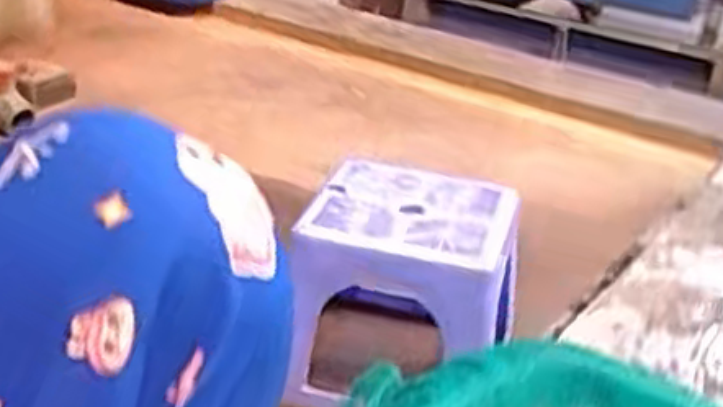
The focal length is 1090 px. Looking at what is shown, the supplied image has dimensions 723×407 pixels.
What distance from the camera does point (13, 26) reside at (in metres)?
1.830

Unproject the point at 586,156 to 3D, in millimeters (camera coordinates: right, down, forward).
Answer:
(406, -84, 1976)

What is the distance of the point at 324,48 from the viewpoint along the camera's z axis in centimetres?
231.5

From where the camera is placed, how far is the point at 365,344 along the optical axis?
1321 millimetres

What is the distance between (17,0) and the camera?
1.853 m

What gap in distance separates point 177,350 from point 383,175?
933 millimetres

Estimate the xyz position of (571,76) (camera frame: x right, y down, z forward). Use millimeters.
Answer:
(444, -267, 2324)

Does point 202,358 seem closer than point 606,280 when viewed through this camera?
Yes

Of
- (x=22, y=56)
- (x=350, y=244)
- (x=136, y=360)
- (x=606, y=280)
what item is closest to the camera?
(x=136, y=360)

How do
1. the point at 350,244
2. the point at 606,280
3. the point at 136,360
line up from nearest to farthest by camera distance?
the point at 136,360, the point at 350,244, the point at 606,280

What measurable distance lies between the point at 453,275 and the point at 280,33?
138.0cm

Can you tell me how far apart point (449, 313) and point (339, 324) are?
0.937 feet

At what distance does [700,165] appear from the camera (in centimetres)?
191.2

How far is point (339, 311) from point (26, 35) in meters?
0.825

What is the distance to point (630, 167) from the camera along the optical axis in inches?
75.32

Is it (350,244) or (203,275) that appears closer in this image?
(203,275)

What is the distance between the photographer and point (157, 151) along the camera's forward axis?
0.319 meters

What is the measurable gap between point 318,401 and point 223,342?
0.863 metres

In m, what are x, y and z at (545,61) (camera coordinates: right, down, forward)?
(0.385, -0.295, 2.306)

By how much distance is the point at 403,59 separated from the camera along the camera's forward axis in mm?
2278

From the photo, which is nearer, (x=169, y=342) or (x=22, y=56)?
(x=169, y=342)

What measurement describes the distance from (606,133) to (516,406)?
1344 millimetres

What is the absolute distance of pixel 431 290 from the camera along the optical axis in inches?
42.36
